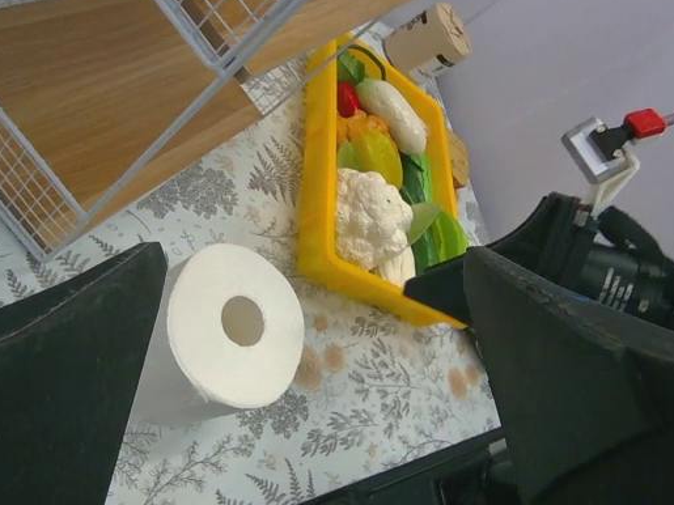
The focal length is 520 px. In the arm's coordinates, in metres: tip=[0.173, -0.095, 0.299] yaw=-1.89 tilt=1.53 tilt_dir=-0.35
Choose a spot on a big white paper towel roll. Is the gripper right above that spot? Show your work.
Big white paper towel roll: pixel (227, 342)
Going straight down, the gripper lands at: (4, 418)
Offset right in the image ~ 0.089 m
Offset up in the image ~ 0.046 m
Image right, in the arm's axes = (cos(yaw), sin(yaw)) = (cos(-1.89), sin(-1.89)) = (-0.314, -0.949)
Image up, in the arm's axes = (-sin(yaw), cos(yaw)) = (0.949, -0.314)
Move = offset right * image right + offset up * image up = 0.089 * (-0.314, -0.949) + 0.046 * (0.949, -0.314) = (0.016, -0.099) m
New position = tip + move = (0.173, -0.095) + (0.016, -0.099) = (0.189, -0.194) m
Length of the move = sqrt(0.016**2 + (-0.099)**2) = 0.100 m
Lined up (within 0.02 m)? 0.100 >= 0.02, so no
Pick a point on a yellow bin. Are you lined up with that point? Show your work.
Yellow bin: pixel (319, 263)
Going straight down, the gripper lands at: (4, 418)
Offset right in the image ~ 0.218 m
Offset up in the image ~ 0.174 m
Image right, in the arm's axes = (cos(yaw), sin(yaw)) = (cos(-1.89), sin(-1.89)) = (-0.314, -0.949)
Image up, in the arm's axes = (-sin(yaw), cos(yaw)) = (0.949, -0.314)
Move = offset right * image right + offset up * image up = 0.218 * (-0.314, -0.949) + 0.174 * (0.949, -0.314) = (0.097, -0.262) m
New position = tip + move = (0.173, -0.095) + (0.097, -0.262) = (0.270, -0.357) m
Length of the move = sqrt(0.097**2 + (-0.262)**2) = 0.279 m
Lined up (within 0.02 m)? 0.279 >= 0.02, so no
